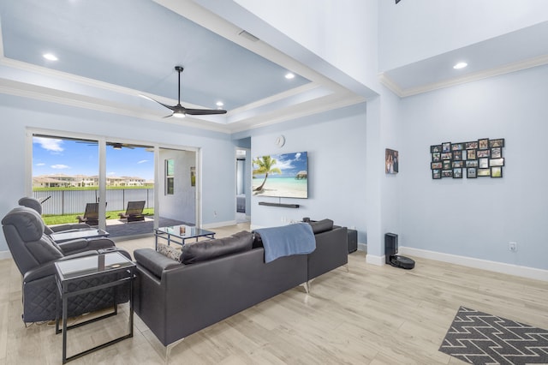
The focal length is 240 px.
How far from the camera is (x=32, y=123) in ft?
14.7

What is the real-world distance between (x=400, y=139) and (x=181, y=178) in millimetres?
6017

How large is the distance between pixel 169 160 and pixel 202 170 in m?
1.41

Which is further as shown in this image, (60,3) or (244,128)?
(244,128)

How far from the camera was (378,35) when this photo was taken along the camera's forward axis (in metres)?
3.88

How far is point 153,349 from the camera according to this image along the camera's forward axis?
1.95 metres

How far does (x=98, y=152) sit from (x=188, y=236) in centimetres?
311

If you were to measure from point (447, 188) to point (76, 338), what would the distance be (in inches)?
203

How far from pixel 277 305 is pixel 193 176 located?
209 inches

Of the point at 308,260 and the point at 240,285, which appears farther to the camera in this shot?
the point at 308,260

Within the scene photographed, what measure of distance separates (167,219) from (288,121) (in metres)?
5.18

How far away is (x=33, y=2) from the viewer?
2.59 meters

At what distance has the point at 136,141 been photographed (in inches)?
227

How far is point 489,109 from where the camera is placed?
373 centimetres

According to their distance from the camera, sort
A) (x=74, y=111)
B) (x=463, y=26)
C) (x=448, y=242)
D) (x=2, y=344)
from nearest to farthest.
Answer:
(x=2, y=344) < (x=463, y=26) < (x=448, y=242) < (x=74, y=111)

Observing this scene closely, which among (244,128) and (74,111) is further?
(244,128)

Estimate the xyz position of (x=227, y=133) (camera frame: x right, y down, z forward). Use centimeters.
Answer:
(-143, -151, 748)

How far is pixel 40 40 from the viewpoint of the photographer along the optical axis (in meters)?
3.31

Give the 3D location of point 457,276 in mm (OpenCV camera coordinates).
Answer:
(2626, 1341, 3498)

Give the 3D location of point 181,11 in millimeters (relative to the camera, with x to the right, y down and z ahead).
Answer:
(-878, -1614, 2311)

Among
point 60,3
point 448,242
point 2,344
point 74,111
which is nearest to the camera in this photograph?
point 2,344

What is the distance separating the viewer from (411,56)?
3508 millimetres

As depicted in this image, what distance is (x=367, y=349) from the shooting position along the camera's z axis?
197 centimetres
